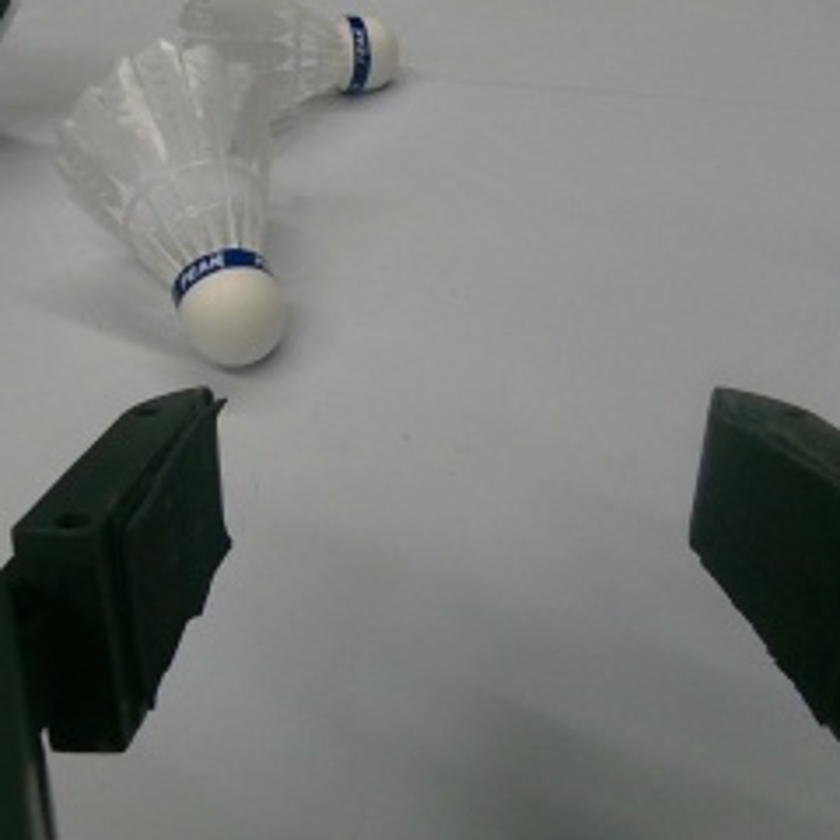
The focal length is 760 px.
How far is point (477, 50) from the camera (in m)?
0.312
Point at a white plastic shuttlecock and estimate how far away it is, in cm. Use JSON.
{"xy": [166, 131], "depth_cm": 18.9}
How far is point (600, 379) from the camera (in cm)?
17.8
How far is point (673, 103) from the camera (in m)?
0.265
